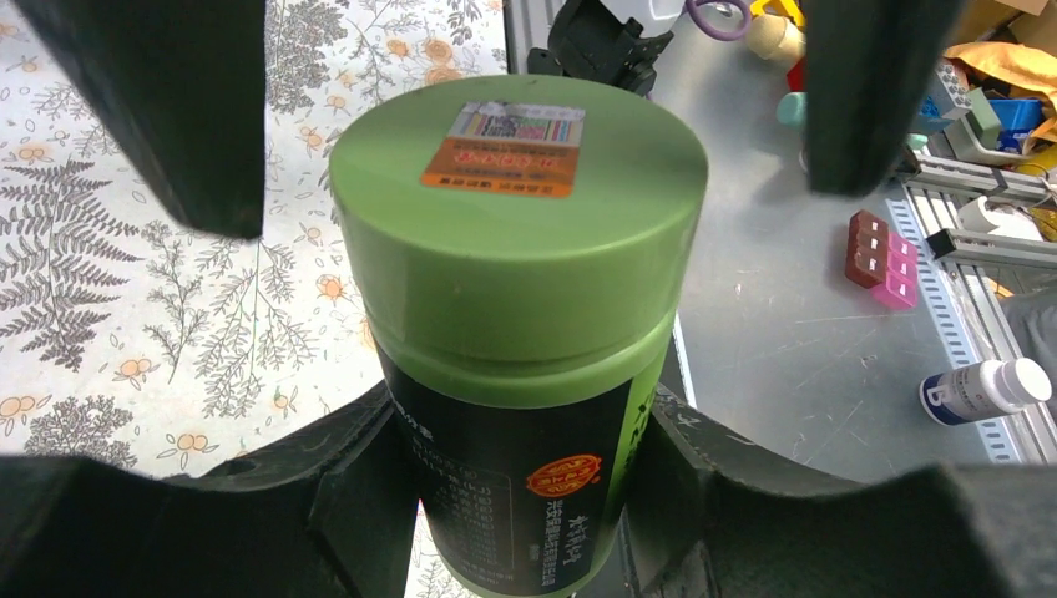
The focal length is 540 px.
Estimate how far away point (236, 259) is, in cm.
38.7
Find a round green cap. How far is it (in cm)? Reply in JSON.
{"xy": [507, 274], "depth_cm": 5.7}
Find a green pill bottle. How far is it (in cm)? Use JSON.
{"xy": [519, 180], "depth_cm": 6.5}
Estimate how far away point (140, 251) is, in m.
0.37
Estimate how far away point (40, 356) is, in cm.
32.6
